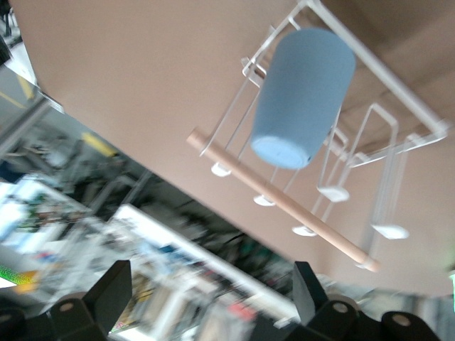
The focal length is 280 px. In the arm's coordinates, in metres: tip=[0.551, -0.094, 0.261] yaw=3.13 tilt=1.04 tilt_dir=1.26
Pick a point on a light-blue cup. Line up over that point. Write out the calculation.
Light-blue cup: pixel (302, 99)
Spot straight below the gripper: (277, 143)
Offset right in the image ≈ 0.005 m
Offset up in the image ≈ 0.017 m
Image right, in the arm's axes = (cos(yaw), sin(yaw)) = (cos(3.13), sin(3.13)) = (-1.000, 0.012)
Image up, in the arm's axes = (-sin(yaw), cos(yaw)) = (-0.012, -1.000)
Move = offset right × image right + offset up × image up = 0.005 × (-1.000, 0.012) + 0.017 × (-0.012, -1.000) = (-0.005, -0.017) m
New position = tip + move = (0.551, -0.094) + (-0.005, -0.017) = (0.546, -0.111) m
Distance to move = √((-0.005)² + (-0.017)²) = 0.018 m
Lined up to begin with (within 0.02 m)? 0.018 < 0.02, so yes
